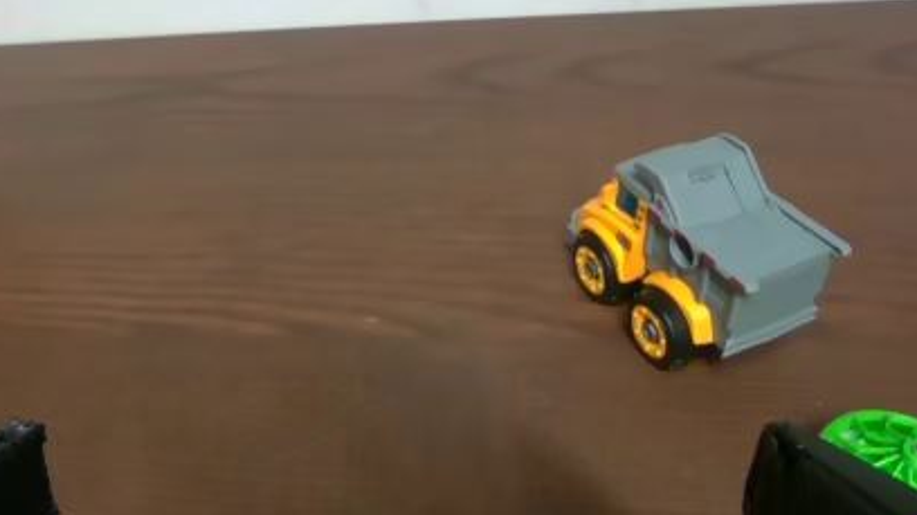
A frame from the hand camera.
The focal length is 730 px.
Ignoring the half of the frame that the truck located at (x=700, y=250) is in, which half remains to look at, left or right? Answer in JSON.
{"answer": "left"}
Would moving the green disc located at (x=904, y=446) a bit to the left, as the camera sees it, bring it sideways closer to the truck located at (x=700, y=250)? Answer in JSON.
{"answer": "yes"}
